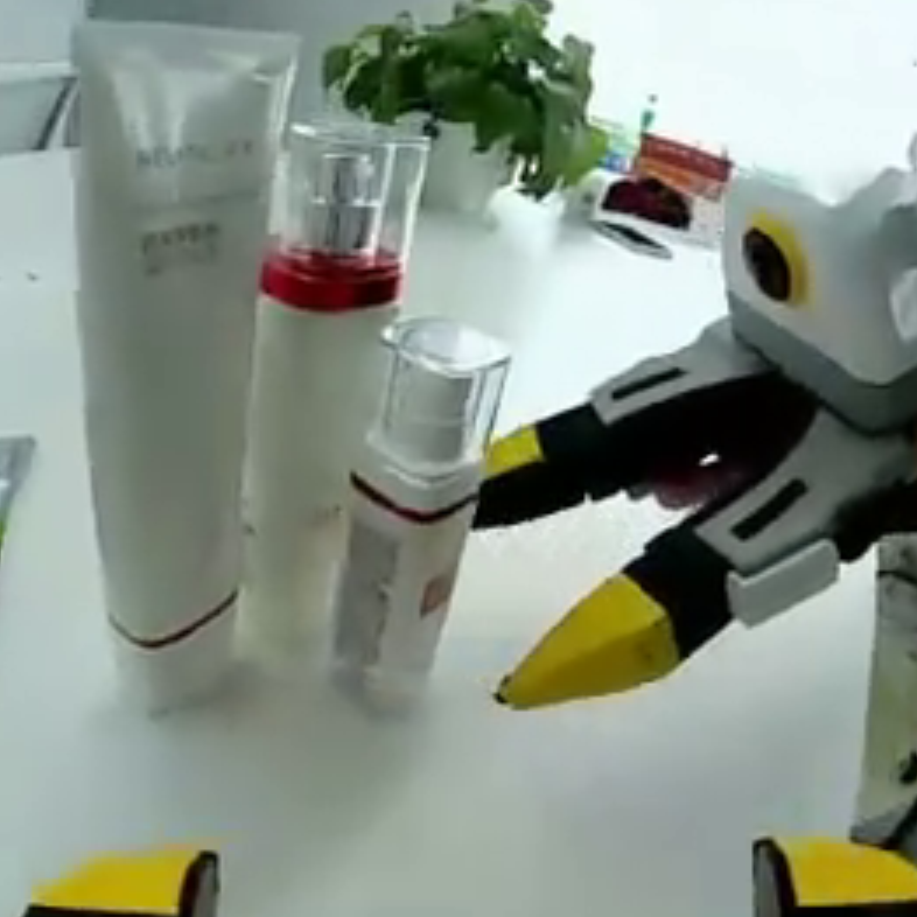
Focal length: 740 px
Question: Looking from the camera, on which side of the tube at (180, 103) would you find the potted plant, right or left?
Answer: right

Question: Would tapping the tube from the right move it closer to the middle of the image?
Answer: no

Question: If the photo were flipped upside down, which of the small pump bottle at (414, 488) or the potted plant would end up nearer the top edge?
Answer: the small pump bottle

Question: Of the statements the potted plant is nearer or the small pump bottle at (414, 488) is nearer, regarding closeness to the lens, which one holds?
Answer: the small pump bottle is nearer

